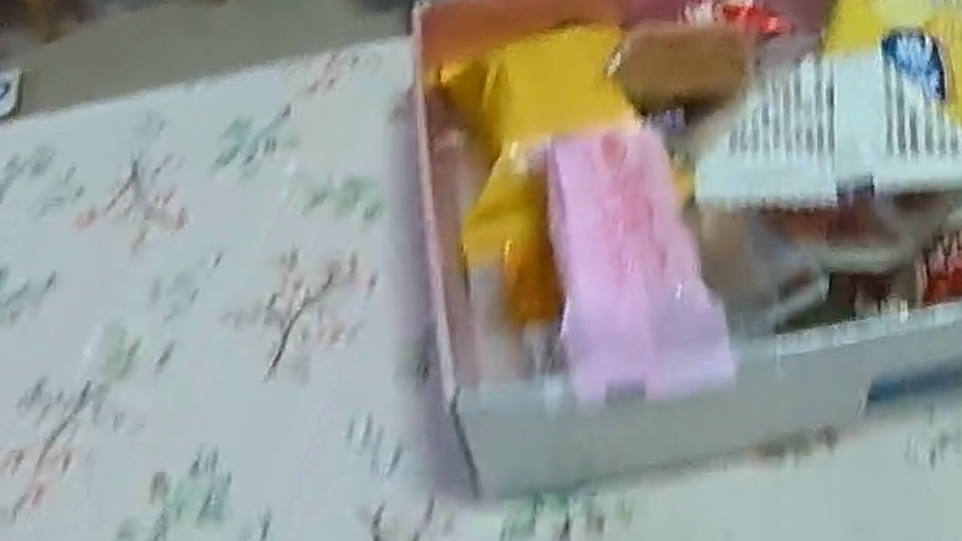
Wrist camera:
From the pink snack packet at (644, 327) to the pink box at (524, 432) it is 4.2 centimeters.
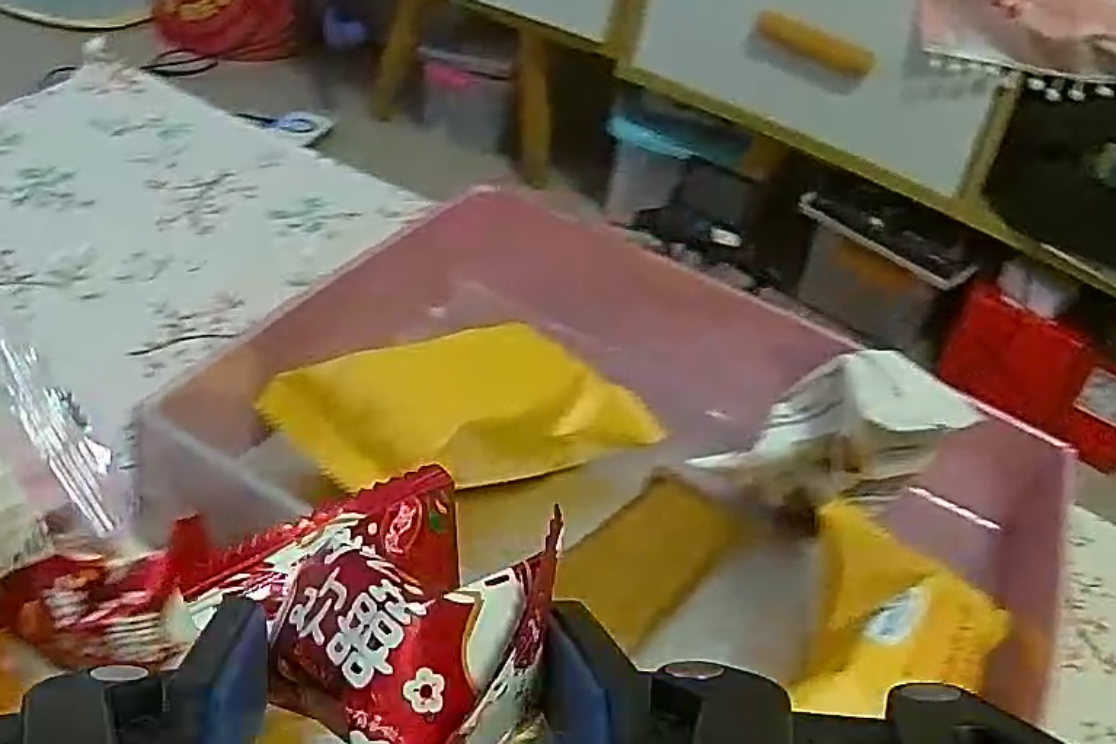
From the pink box at (707, 353) to the yellow snack packet at (496, 405) it is 12.1 centimeters.
